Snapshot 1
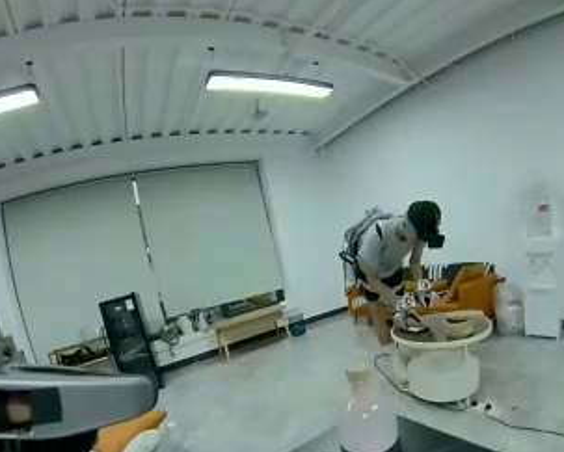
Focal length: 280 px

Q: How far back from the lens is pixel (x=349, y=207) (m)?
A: 4.04
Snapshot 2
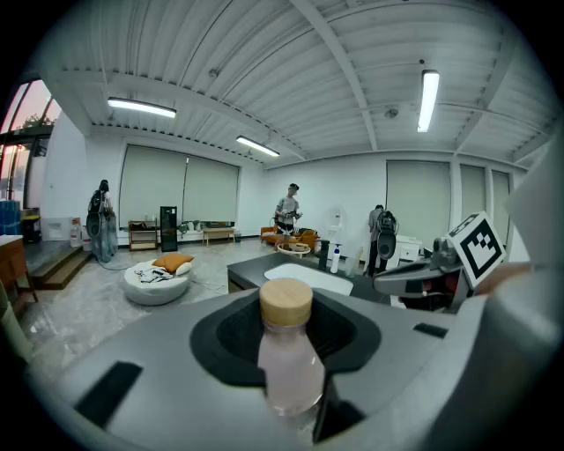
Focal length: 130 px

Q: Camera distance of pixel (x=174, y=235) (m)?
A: 2.46
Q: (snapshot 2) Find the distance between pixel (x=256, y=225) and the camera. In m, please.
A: 4.80
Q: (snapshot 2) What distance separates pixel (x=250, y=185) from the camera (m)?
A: 4.39
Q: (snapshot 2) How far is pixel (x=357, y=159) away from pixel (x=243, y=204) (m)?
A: 3.58
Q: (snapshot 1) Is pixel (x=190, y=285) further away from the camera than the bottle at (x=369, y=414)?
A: Yep
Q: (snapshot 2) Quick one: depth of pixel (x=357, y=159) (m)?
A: 2.79
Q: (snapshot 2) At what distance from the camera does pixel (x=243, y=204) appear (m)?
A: 4.30
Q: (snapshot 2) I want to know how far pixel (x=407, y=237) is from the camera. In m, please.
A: 2.00
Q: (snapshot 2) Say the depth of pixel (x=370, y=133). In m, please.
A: 1.85
